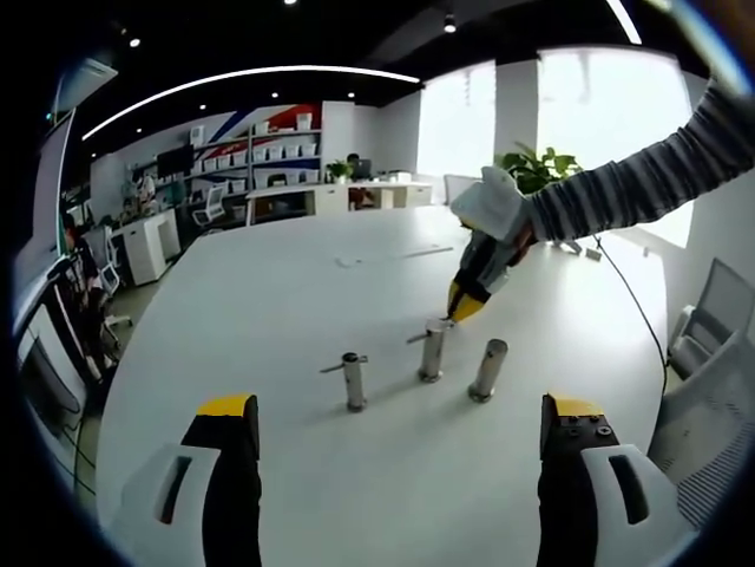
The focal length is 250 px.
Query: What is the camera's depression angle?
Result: 26 degrees
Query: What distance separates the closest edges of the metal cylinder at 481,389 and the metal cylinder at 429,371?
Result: 3.1 centimeters
